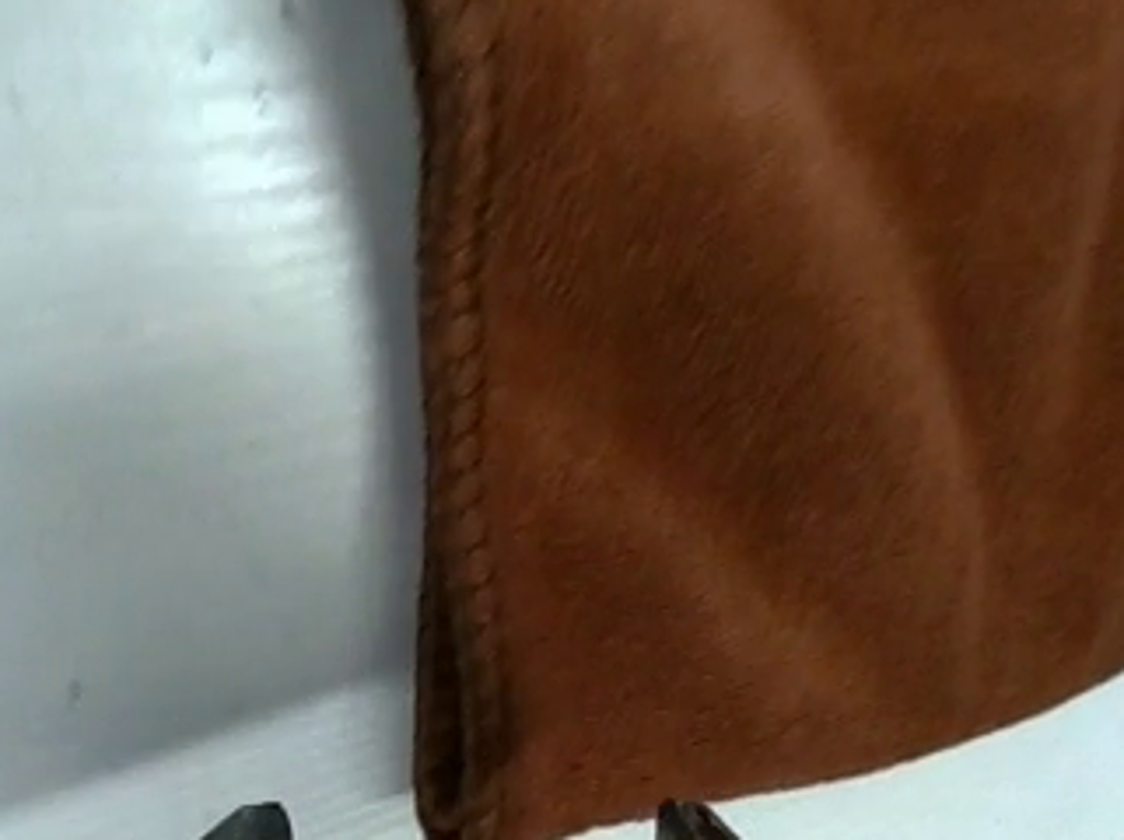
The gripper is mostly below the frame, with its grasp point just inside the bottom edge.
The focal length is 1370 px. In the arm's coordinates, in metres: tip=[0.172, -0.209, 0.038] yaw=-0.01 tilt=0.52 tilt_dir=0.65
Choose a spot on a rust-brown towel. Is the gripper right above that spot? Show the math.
Rust-brown towel: pixel (898, 99)
Spot straight below the gripper: (399, 696)
Gap right in the image: about 0.065 m
Gap up in the image: about 0.066 m
Image right, in the arm's axes = (cos(yaw), sin(yaw)) = (cos(-0.01), sin(-0.01)) = (1.000, -0.010)
Image up, in the arm's axes = (-sin(yaw), cos(yaw)) = (0.010, 1.000)
Move = gap right * image right + gap up * image up = 0.065 * (1.000, -0.010) + 0.066 * (0.010, 1.000) = (0.066, 0.065) m
Target = tip + move = (0.172, -0.209) + (0.066, 0.065) = (0.238, -0.144) m
Distance to move = sqrt(0.066^2 + 0.065^2) = 0.093 m
Lined up (within 0.02 m)? 0.093 >= 0.02, so no
